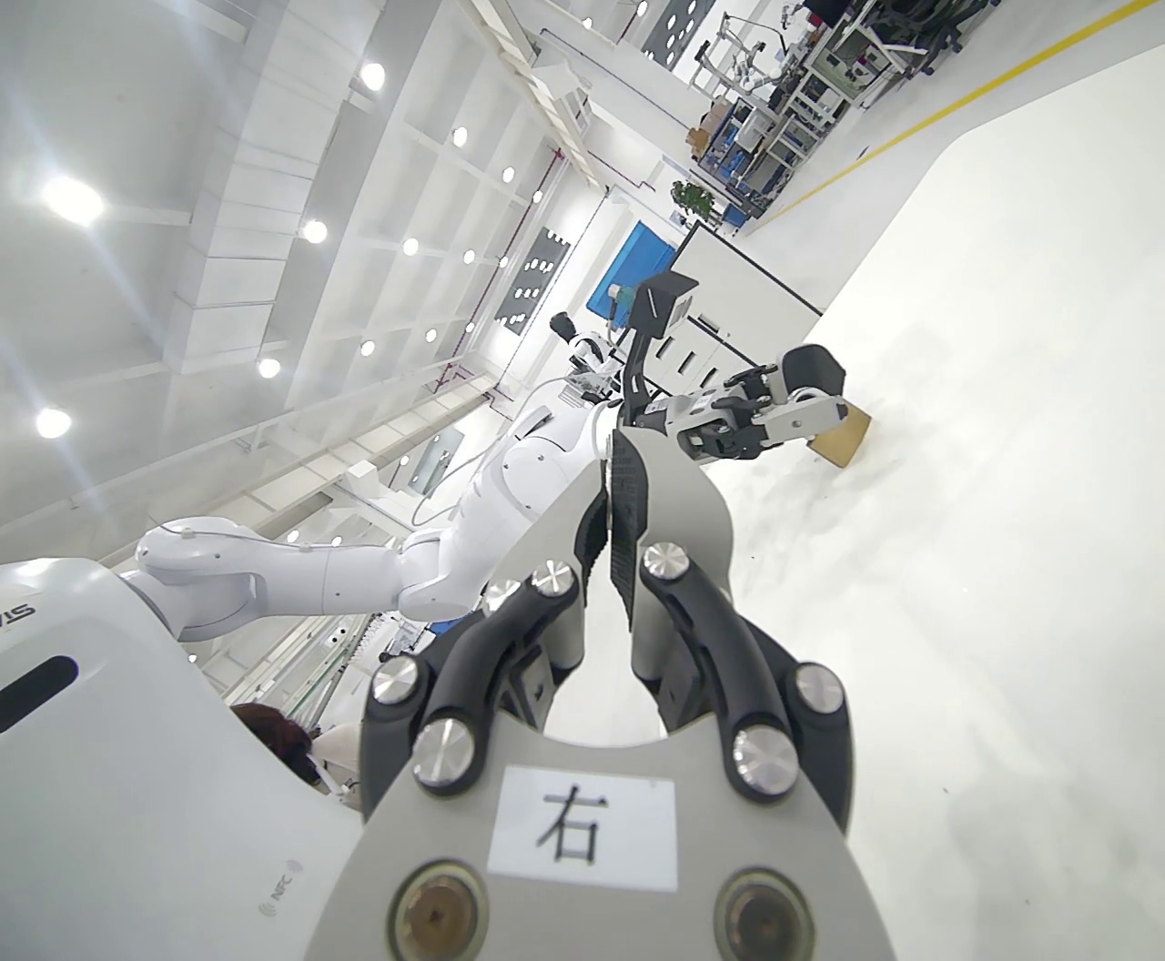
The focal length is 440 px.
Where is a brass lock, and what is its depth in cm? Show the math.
Pixel: (845, 440)
Edge pixels: (824, 458), (861, 409)
Apparent span = sqrt((861 - 824)^2 + (458 - 409)^2) = 61 px
Real span ≈ 4.4 cm
Distance from the camera = focal length * real span / apparent span = 440 * 4.4 / 61 = 31.7 cm
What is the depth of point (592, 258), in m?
6.449
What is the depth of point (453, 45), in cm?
434.4
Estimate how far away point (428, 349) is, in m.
6.570
